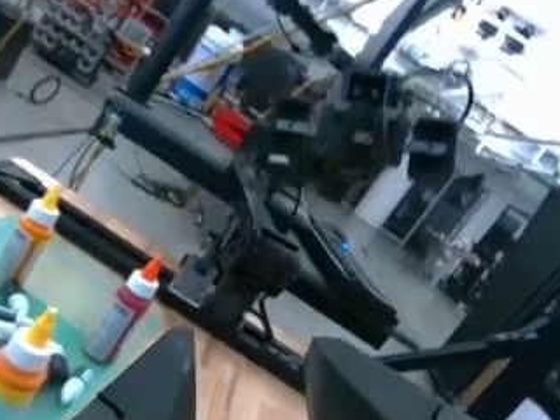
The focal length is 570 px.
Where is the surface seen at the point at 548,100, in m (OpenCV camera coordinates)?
(1.786, -0.724, 4.138)

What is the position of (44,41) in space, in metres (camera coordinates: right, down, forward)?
(-1.831, -1.313, 4.302)

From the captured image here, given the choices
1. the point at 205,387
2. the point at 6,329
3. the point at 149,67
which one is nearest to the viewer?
the point at 6,329

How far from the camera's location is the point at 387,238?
4.688 m

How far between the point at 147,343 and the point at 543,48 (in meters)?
4.116

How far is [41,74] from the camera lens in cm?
457.5

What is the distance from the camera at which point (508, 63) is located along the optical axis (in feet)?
13.696

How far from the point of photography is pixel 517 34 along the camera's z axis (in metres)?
4.127

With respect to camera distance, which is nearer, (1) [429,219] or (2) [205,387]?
(2) [205,387]

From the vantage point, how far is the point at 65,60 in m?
4.345

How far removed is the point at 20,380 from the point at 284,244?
419 mm

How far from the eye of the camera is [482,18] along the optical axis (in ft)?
13.697

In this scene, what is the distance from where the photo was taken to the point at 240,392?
63.6 centimetres

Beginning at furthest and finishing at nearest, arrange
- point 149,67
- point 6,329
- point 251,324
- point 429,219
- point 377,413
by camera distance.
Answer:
1. point 429,219
2. point 149,67
3. point 251,324
4. point 6,329
5. point 377,413

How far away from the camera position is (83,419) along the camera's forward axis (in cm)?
6.4

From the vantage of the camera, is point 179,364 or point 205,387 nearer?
point 179,364

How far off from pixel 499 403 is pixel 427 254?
3.875 m

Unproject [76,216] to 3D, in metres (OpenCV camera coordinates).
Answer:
(-0.281, 0.008, 0.754)

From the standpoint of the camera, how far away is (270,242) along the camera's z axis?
0.694 m

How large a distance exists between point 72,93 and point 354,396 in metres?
5.020

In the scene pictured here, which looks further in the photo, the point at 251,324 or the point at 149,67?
the point at 149,67

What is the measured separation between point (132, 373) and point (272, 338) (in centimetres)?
71.6

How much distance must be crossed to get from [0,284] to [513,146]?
4.201 metres
